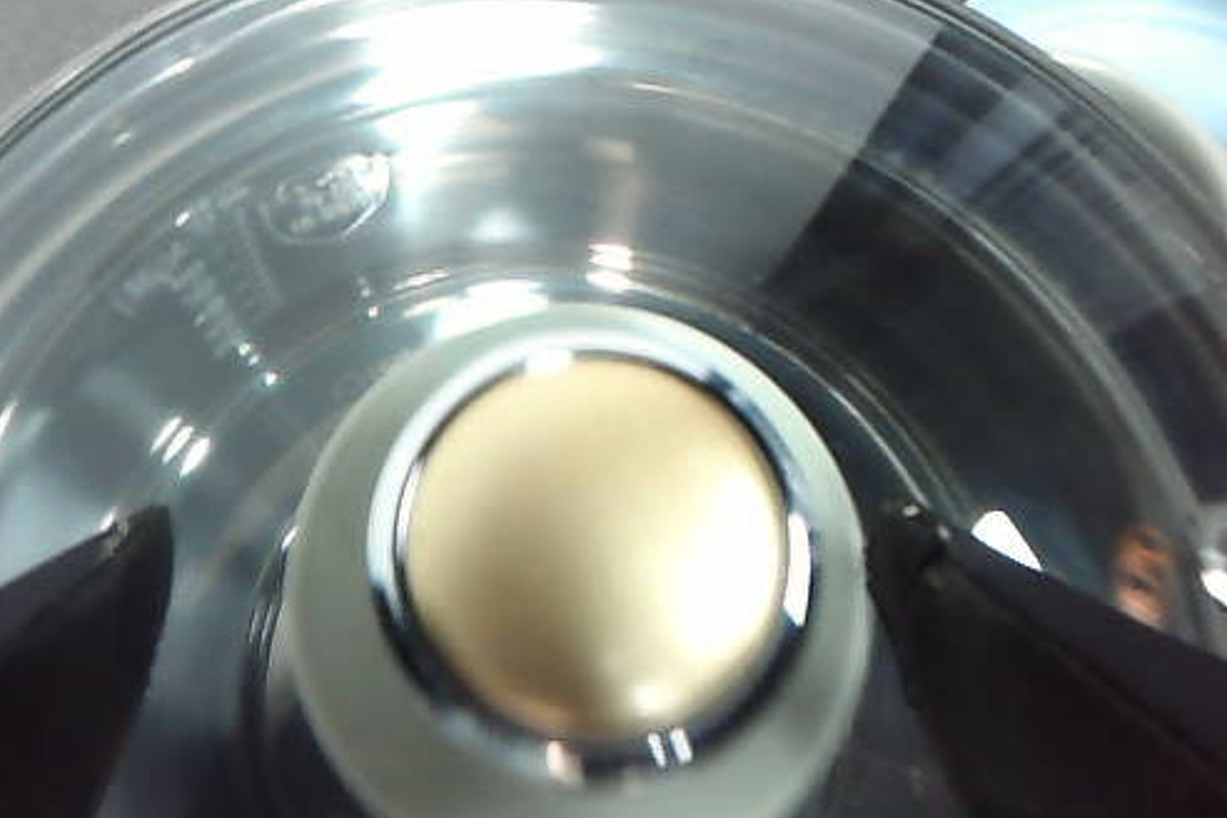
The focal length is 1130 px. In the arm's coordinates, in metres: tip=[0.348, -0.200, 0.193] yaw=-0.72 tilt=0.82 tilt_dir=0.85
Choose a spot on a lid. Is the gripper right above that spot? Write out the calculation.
Lid: at (694, 225)
Going straight down, the gripper lands at: (527, 537)
Offset right in the image ≈ 0.031 m
Offset up in the image ≈ 0.072 m
Image right, in the arm's axes = (cos(yaw), sin(yaw)) = (cos(-0.72), sin(-0.72)) = (0.752, -0.659)
Image up, in the arm's axes = (-sin(yaw), cos(yaw)) = (0.659, 0.752)
Move = offset right * image right + offset up * image up = 0.031 * (0.752, -0.659) + 0.072 * (0.659, 0.752) = (0.071, 0.034) m
Goal = tip + move = (0.348, -0.200) + (0.071, 0.034) = (0.419, -0.166) m
Length of the move = sqrt(0.071^2 + 0.034^2) = 0.079 m
Lined up (within 0.02 m)? 0.079 >= 0.02, so no
